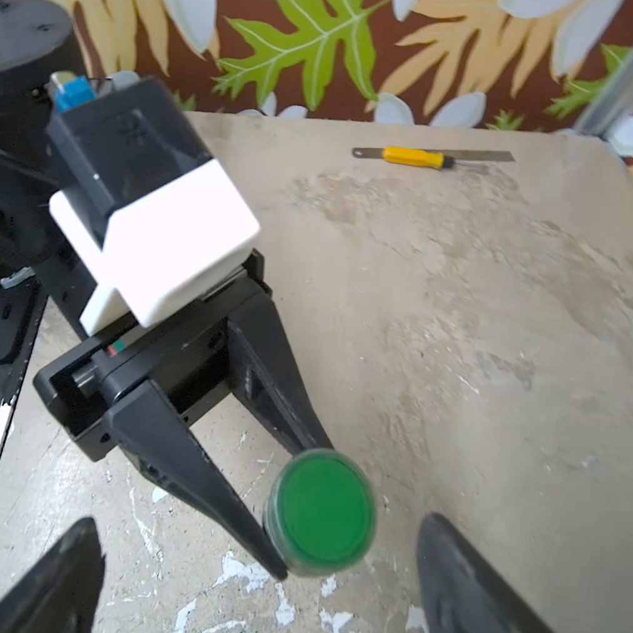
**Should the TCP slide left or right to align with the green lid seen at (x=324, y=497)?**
right

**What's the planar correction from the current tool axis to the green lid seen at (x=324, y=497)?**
2.0 cm right, then 2.2 cm down

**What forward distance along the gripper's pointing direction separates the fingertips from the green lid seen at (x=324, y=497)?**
2.9 cm

